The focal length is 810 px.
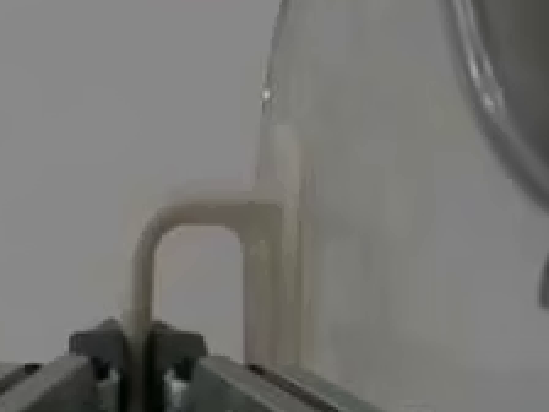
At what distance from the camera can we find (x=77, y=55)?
493mm

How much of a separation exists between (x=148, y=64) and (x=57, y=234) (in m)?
0.122

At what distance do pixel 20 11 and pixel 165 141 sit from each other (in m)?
0.124

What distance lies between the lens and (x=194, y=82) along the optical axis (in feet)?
1.673

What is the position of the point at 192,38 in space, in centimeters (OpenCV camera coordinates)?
(-5.3, -10.6, 50.7)

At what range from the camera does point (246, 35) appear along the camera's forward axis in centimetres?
51.3

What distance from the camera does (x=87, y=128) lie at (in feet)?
1.636

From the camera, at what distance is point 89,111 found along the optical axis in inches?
19.59

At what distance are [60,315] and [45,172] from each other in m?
0.093

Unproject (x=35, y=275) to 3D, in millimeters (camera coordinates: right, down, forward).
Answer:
(-153, 46, 504)

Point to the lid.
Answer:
(523, 13)

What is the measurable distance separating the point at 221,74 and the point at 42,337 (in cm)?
20.5

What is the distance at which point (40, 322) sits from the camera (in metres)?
0.510

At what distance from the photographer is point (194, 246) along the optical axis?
1.714 ft

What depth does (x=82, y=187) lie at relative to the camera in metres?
0.502
